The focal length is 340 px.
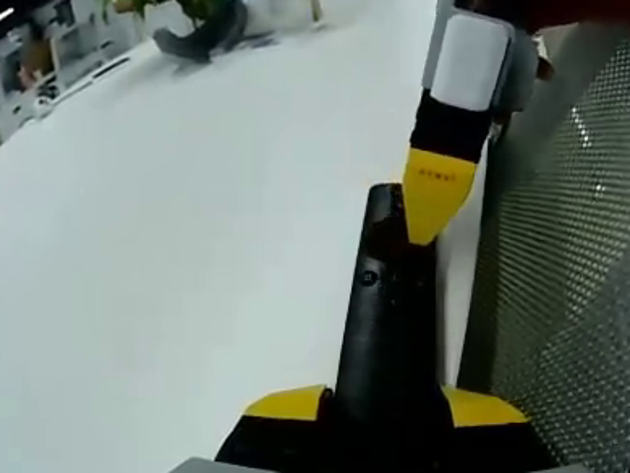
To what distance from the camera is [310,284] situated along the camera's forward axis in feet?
0.573

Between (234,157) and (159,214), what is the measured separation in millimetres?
77

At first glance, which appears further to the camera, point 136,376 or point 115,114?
point 115,114

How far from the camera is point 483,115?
9.7 cm

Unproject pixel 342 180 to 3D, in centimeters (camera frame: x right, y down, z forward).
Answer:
(1.8, -3.7, 22.7)

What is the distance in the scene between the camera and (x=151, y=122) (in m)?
0.370

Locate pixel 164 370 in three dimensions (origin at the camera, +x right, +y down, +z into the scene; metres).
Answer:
(-0.080, 0.067, 0.154)

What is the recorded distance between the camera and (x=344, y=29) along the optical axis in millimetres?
517

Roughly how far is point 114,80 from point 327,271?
0.727 meters

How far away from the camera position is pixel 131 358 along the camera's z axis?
161 mm

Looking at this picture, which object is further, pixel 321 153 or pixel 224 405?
pixel 321 153

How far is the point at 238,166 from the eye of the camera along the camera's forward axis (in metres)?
0.262

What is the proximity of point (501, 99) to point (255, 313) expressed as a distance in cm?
14.5

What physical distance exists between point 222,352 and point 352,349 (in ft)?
0.222

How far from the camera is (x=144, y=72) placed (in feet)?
1.881

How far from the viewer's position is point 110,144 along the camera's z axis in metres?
0.354

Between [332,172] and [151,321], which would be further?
[332,172]
